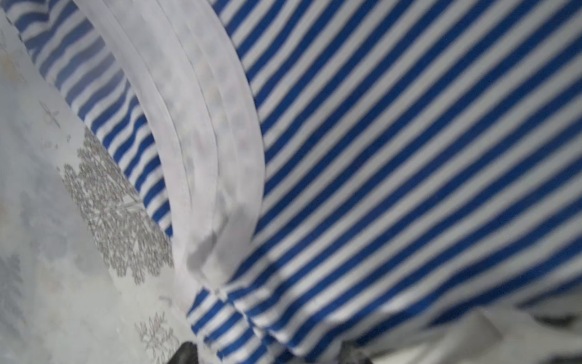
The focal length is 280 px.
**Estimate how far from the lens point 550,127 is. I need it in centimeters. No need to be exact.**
10 centimeters

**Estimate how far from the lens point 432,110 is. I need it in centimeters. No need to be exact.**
11 centimeters

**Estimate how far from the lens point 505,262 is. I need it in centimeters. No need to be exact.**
11 centimeters

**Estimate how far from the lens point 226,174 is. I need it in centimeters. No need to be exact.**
13 centimeters

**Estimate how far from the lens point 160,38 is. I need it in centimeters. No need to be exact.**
13 centimeters

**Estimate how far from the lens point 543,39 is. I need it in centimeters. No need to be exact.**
10 centimeters

